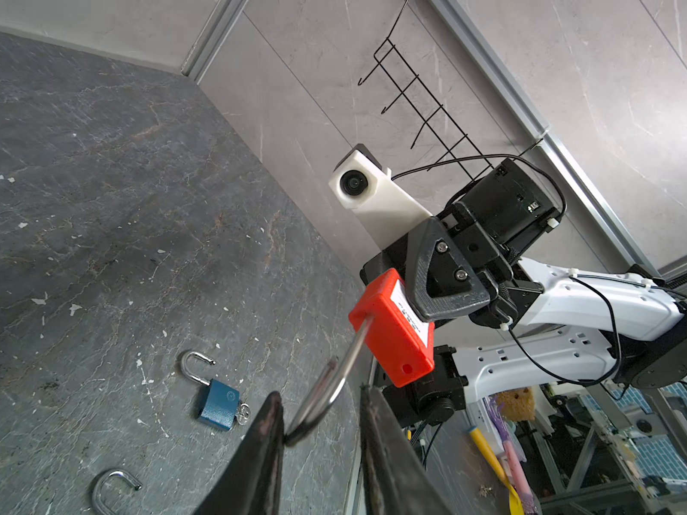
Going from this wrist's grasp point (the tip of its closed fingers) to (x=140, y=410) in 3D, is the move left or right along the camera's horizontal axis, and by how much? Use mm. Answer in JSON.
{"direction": "left", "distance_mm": 173}

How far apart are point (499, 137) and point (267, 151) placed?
531 mm

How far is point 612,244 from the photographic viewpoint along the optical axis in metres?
0.616

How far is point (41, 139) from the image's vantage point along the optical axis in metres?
0.299

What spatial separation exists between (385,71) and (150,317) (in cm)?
60.7

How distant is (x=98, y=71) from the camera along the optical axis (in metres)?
0.423

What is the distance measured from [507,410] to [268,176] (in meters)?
0.891

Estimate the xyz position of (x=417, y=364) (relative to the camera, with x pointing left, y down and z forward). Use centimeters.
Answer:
(-3.2, 4.3, 13.0)

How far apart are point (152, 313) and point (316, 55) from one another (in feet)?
1.968

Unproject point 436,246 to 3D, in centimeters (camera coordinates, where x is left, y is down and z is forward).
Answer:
(-6.2, -0.8, 20.0)

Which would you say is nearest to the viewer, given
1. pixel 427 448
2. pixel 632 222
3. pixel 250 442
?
pixel 250 442

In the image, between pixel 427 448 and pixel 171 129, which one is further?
pixel 427 448

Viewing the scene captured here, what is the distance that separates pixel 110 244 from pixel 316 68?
0.551m

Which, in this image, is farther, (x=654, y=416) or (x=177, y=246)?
(x=654, y=416)

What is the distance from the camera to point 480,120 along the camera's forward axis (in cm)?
60.2

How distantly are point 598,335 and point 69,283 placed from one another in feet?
2.022

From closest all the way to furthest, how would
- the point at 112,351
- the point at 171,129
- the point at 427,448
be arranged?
the point at 112,351 → the point at 171,129 → the point at 427,448

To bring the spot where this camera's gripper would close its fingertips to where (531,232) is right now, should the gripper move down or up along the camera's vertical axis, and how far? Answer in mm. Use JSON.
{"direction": "up", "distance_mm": 69}

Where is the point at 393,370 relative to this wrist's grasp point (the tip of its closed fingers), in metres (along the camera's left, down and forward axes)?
(-0.029, 0.000, 0.037)

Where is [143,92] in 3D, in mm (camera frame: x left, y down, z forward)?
(360, -277, 482)

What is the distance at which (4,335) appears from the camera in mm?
205

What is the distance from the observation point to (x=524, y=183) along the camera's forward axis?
252mm

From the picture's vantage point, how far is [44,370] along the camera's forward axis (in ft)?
0.698

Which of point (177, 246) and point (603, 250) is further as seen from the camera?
point (603, 250)

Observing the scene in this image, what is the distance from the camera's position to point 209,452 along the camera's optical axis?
27.5 cm

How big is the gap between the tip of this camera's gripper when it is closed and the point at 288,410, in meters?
0.312

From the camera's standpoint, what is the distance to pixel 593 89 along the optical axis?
1.796 feet
